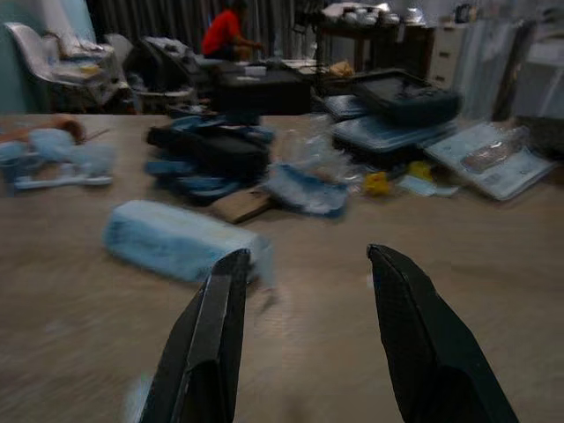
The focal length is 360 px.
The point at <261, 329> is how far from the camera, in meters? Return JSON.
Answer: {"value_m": 0.23}
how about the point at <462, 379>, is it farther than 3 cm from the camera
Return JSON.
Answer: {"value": true}
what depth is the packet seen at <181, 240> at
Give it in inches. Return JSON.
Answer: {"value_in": 11}
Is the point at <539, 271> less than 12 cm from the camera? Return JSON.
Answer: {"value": false}
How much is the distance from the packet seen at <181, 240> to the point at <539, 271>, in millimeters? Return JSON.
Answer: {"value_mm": 274}
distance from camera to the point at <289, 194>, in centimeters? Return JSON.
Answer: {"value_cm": 35}
